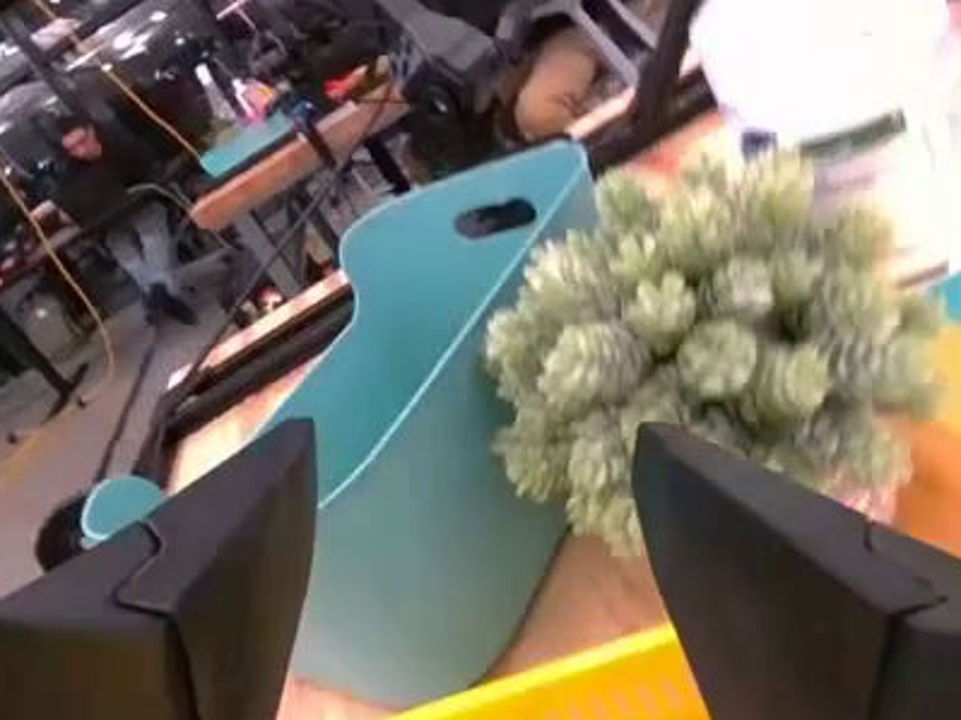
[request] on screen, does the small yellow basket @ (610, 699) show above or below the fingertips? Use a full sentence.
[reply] In the picture, the small yellow basket @ (610, 699) is below the fingertips.
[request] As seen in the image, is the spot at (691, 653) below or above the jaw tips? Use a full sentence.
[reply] In the image, the spot at (691, 653) is below the jaw tips.
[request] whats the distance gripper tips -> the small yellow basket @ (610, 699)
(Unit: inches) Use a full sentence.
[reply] The small yellow basket sits 6.0 in from the gripper's fingertips.
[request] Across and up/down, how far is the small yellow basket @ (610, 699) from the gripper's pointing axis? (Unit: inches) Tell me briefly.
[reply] The gripper should go 1.8 in right and 4.8 in down.
